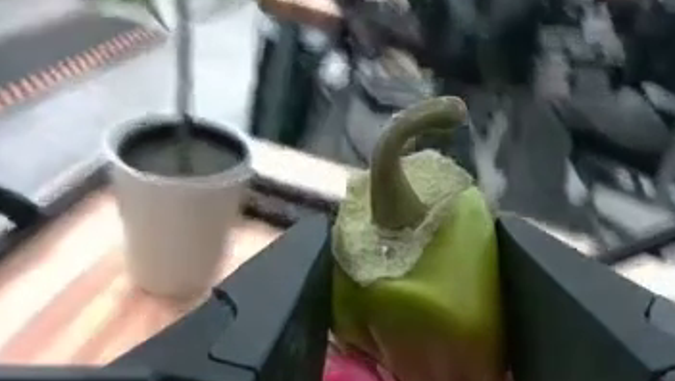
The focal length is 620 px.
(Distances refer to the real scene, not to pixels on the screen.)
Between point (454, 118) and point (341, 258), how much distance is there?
0.03 m

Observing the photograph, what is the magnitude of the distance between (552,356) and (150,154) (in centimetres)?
55.9

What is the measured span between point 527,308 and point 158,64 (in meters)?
3.33

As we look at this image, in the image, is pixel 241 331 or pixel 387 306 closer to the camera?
pixel 241 331

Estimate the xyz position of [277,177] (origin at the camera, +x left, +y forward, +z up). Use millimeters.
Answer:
(76, 813, 17)

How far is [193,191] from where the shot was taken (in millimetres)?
537

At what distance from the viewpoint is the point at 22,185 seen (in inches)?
84.81

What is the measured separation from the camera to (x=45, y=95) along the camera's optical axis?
2.73 m

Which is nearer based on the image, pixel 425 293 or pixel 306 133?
pixel 425 293

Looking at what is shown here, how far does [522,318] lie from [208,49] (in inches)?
141.55

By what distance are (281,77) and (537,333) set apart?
1989 millimetres

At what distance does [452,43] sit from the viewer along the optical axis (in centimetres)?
36.5

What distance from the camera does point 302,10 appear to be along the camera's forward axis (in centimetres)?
167.2

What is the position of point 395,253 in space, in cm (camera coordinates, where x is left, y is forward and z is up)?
(-0.9, 10.0, -1.0)

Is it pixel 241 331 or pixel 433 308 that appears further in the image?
pixel 433 308

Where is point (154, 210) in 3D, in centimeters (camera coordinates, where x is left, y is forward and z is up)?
(15.8, 55.1, -1.7)

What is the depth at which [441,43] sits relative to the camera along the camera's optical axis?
1.212 feet

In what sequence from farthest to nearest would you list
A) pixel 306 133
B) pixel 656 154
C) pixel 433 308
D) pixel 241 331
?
1. pixel 306 133
2. pixel 656 154
3. pixel 433 308
4. pixel 241 331

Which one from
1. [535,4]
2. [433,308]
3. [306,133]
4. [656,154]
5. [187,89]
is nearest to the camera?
[433,308]

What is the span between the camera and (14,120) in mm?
2495

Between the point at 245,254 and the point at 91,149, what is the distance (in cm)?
193.4

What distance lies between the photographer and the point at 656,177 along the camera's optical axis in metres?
2.09

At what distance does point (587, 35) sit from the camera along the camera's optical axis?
379mm
